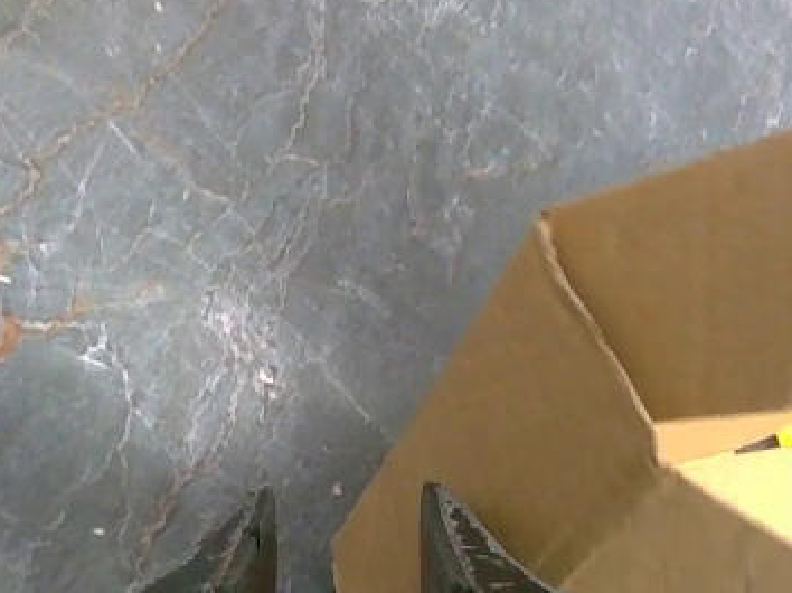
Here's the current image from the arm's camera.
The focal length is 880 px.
Depth-wise, along the approach, the cardboard near (665, 316) lies in front of the fingers by 0.4 inches.
With respect to the fingers, the cardboard near (665, 316) is located on the right.
